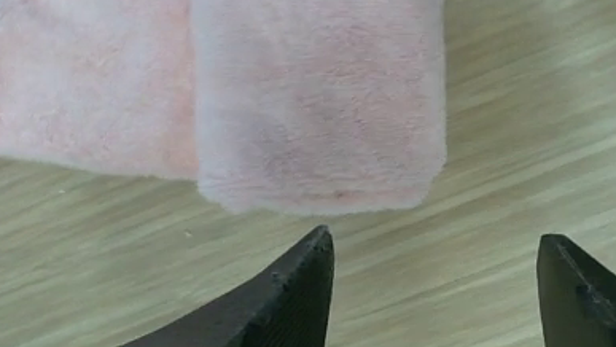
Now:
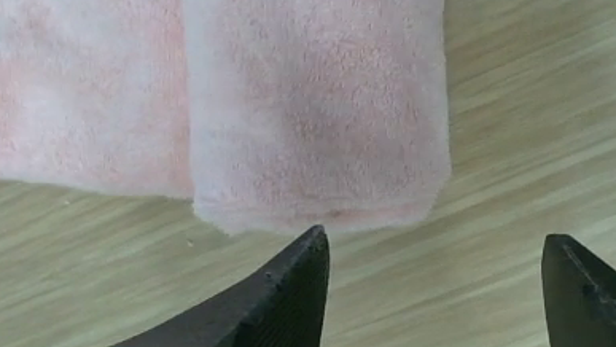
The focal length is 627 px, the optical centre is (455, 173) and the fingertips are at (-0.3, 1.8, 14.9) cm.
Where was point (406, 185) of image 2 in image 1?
[409, 168]
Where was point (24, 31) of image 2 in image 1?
[17, 5]
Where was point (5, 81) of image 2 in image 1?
out of view
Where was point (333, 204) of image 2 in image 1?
[339, 185]
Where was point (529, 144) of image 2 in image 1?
[525, 142]
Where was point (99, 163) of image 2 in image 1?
[91, 140]
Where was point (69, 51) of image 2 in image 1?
[64, 27]
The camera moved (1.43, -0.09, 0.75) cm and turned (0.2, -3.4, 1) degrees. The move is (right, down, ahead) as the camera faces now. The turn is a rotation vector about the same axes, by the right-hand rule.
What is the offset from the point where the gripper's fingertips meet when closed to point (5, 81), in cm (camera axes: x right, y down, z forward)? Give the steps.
In image 1: out of view, so can't triangulate
Estimated depth ≈ 23.2 cm
Right of the camera ≈ -16.9 cm
Down from the camera ≈ -3.5 cm
From the fingertips = (right, down, depth) - fingertips = (-16.9, -3.5, 23.2) - (-0.3, 1.8, 14.9) = (-16.6, -5.3, 8.3) cm
Between the fingers? no
